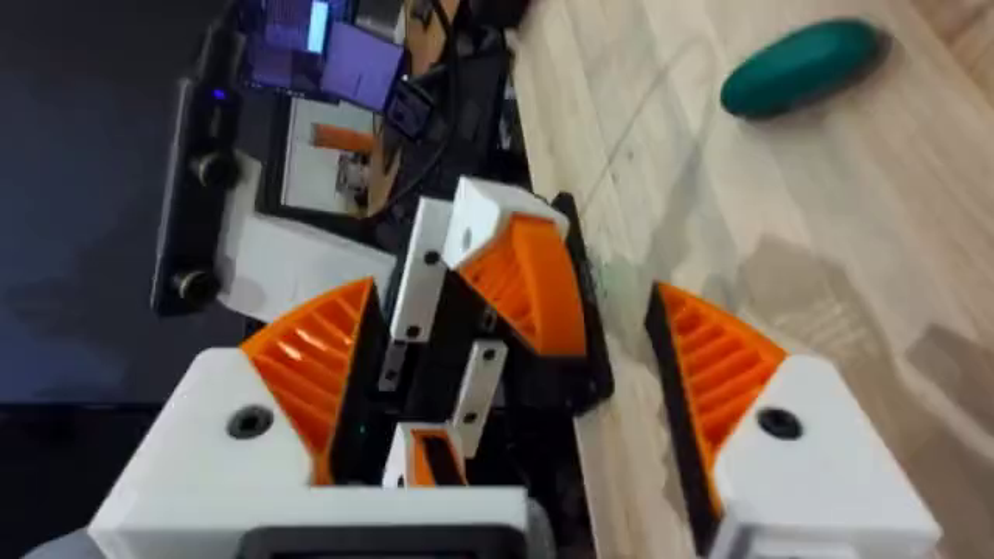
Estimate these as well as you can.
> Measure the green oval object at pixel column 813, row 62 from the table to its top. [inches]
1.1 inches.
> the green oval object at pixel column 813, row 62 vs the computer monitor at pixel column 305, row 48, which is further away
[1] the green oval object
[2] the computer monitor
2
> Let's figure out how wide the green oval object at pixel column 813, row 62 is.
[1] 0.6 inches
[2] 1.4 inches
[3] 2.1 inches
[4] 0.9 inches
2
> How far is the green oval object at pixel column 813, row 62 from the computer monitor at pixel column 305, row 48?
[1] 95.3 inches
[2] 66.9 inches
2
